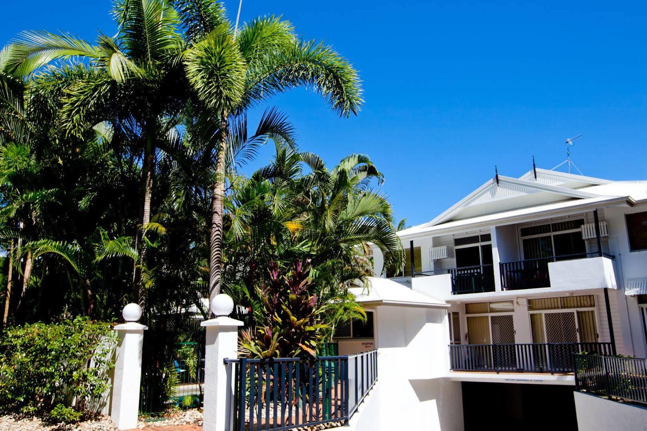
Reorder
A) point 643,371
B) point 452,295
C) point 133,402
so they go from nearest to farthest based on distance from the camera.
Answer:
point 133,402 → point 643,371 → point 452,295

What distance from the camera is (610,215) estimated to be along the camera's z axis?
53.0 ft

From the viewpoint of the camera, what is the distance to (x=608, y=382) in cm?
1211

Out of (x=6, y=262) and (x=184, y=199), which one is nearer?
(x=184, y=199)

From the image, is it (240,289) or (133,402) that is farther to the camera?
(240,289)

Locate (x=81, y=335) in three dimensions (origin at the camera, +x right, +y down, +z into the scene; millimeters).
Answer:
(-4310, 2145, 9155)

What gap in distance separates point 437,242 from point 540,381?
23.9ft

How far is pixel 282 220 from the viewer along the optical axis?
477 inches

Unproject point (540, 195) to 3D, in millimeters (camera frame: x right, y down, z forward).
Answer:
(8043, -742, 18286)

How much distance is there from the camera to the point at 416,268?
21679 millimetres

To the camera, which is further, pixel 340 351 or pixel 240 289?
pixel 340 351

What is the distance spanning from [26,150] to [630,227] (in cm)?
1715

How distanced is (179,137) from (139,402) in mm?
6152

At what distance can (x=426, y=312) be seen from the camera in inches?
682

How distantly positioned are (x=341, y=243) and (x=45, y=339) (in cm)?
740

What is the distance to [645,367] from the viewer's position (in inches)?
437

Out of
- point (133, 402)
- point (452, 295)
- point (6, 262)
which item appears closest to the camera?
point (133, 402)

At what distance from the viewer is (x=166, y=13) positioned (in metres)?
10.9

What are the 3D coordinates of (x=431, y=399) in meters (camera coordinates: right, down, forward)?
(3.50, 5.94, 16.08)

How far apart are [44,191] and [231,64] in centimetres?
471

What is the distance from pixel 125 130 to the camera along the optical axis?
11.6 m

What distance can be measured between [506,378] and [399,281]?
245 inches

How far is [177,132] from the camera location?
12556mm
